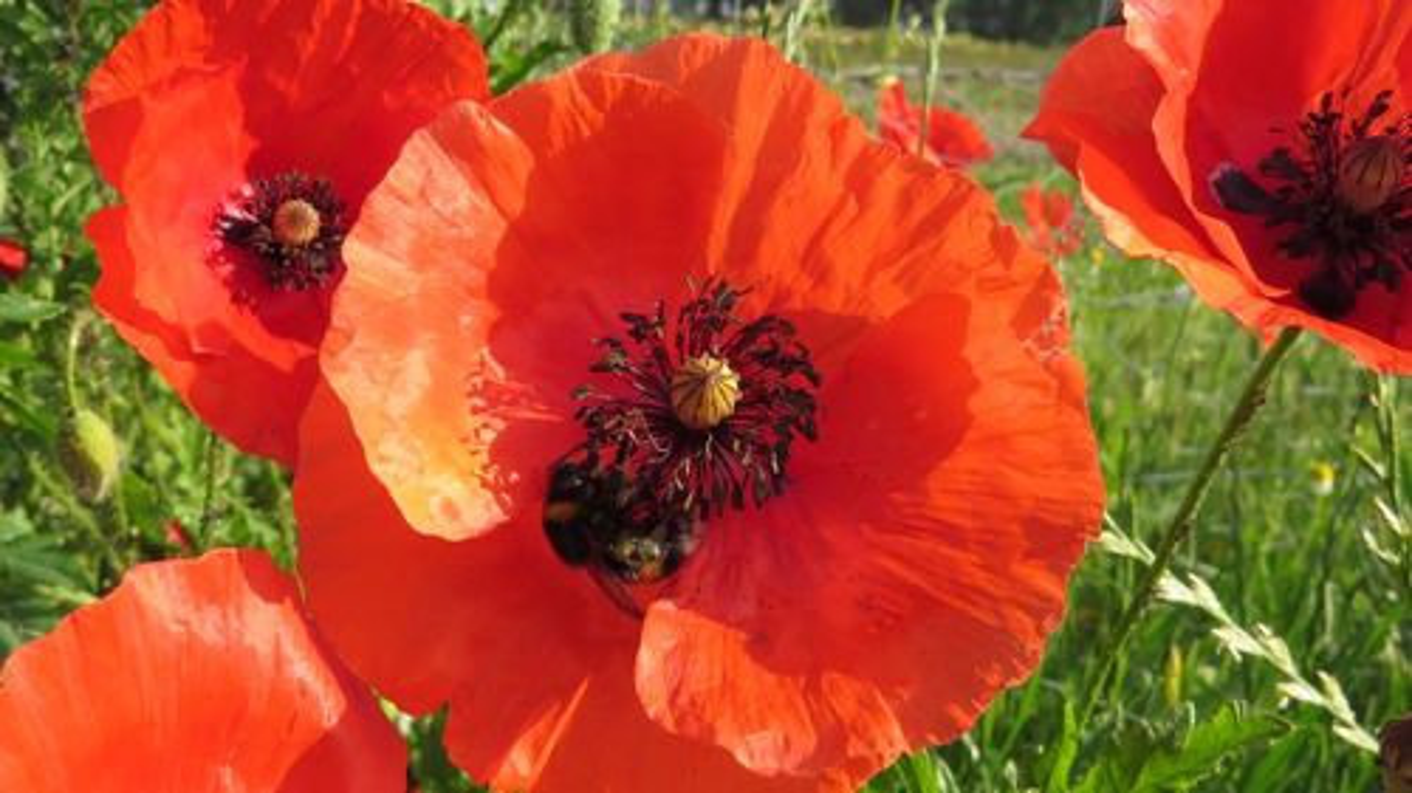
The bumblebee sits 261 millimetres from the camera.
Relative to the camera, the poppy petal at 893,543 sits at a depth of 257 millimetres.
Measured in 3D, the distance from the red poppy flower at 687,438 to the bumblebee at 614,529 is 14 millimetres.
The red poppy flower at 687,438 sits 269 millimetres from the camera.
